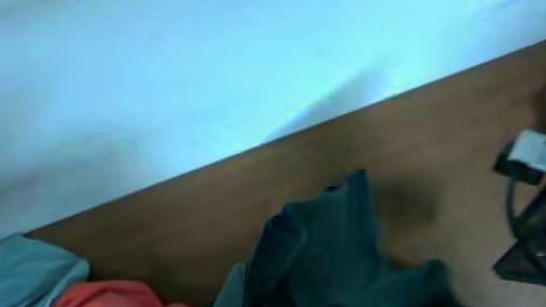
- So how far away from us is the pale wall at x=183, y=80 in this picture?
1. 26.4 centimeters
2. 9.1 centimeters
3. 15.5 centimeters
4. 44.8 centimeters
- 4
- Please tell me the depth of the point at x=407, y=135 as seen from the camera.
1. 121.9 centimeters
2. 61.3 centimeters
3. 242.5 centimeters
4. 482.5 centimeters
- 2
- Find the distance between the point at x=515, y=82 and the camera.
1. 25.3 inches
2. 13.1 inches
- 1
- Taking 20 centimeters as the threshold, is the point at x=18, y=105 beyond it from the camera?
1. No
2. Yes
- 2
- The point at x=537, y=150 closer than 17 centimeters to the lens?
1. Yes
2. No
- 2
